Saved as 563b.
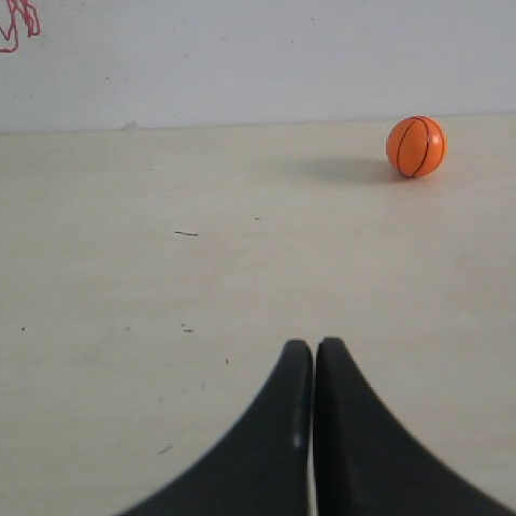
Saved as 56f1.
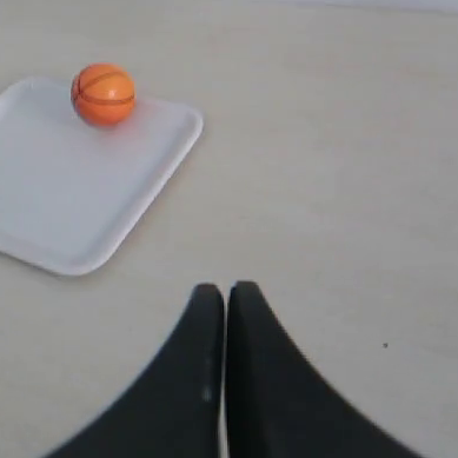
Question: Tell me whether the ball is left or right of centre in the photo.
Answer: left

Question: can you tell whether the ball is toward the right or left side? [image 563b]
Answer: right

